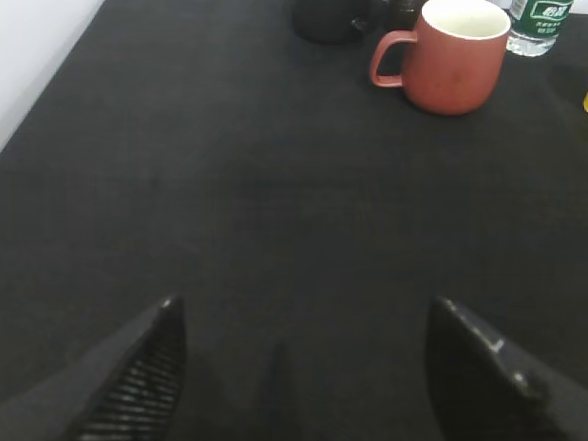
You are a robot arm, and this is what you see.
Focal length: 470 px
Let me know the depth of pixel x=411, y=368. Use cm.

29.5

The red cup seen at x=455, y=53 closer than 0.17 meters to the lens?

Nope.

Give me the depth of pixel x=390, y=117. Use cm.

45.1

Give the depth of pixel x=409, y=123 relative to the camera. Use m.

0.447

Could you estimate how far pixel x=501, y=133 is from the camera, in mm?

441

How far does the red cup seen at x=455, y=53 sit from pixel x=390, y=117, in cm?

7.9

